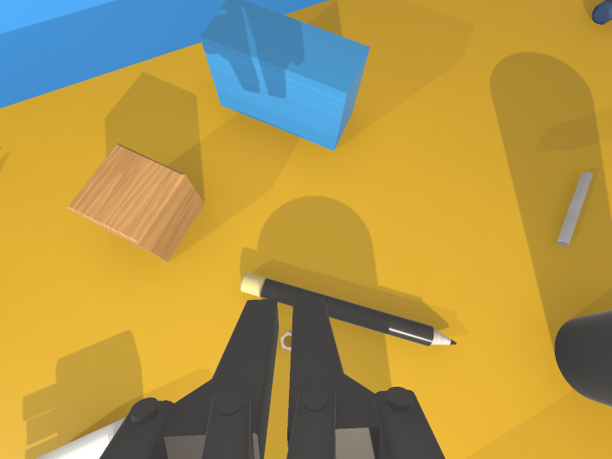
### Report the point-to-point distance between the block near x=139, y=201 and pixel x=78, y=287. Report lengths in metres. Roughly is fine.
0.08 m.

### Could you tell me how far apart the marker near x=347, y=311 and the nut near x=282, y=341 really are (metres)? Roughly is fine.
0.04 m.

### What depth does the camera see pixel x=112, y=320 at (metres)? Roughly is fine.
0.20 m.

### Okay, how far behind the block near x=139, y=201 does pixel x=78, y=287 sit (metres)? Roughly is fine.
0.03 m.

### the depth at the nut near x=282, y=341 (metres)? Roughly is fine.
0.20 m.

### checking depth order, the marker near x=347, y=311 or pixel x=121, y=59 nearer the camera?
The marker near x=347, y=311.

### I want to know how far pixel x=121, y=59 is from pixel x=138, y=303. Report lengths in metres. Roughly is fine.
0.49 m.

